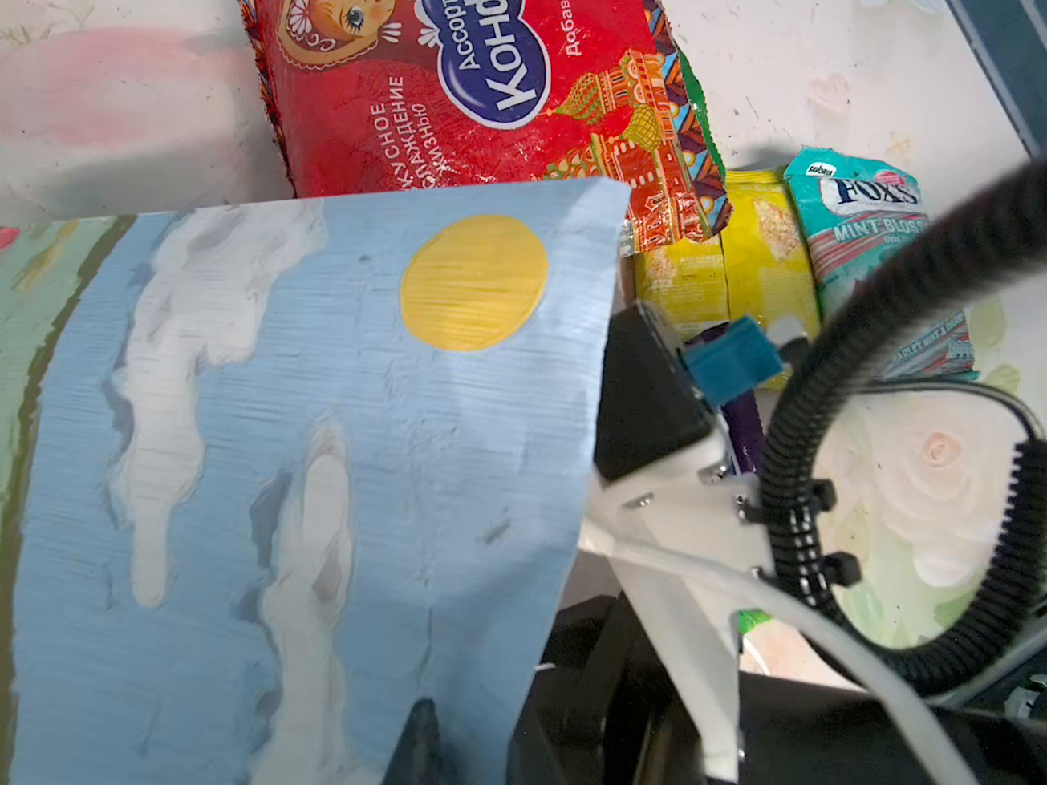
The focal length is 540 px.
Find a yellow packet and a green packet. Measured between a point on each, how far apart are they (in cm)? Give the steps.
Yellow packet: pixel (769, 273), depth: about 34.4 cm
Green packet: pixel (859, 200), depth: about 36.1 cm
Gap in the image plane: about 8.6 cm
Depth gap = 36.1 - 34.4 = 1.7 cm
Distance = sqrt(gap in the image plane^2 + depth gap^2) = sqrt(8.6^2 + 1.7^2) = 8.8 cm
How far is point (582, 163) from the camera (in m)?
0.289
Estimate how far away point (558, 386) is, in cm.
10.2
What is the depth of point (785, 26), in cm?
42.1
